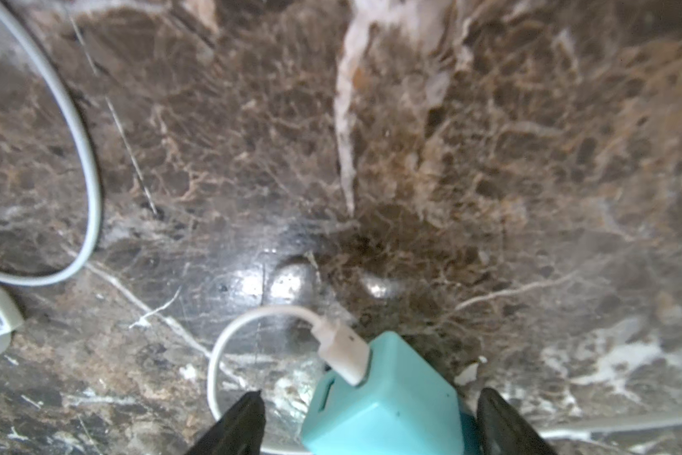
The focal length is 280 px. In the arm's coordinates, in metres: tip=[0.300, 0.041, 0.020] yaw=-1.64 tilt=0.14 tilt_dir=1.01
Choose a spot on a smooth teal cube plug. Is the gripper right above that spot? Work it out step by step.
Smooth teal cube plug: pixel (394, 427)
Going straight down, the gripper lands at: (371, 405)
Offset right in the image ≈ 0.008 m
Offset up in the image ≈ 0.012 m (measured parallel to the ground, though from here the point appears below the landing spot)
Image right, in the arm's axes = (cos(yaw), sin(yaw)) = (cos(-1.64), sin(-1.64)) = (-0.069, -0.998)
Image up, in the arm's axes = (-sin(yaw), cos(yaw)) = (0.998, -0.069)
Move = offset right · image right + offset up · image up = 0.008 · (-0.069, -0.998) + 0.012 · (0.998, -0.069) = (0.011, -0.009) m
New position = tip + move = (0.300, 0.041) + (0.011, -0.009) = (0.311, 0.032) m
Length of the move = √(0.011² + (-0.009)²) = 0.014 m
Lined up (within 0.02 m)? 0.014 < 0.02, so yes
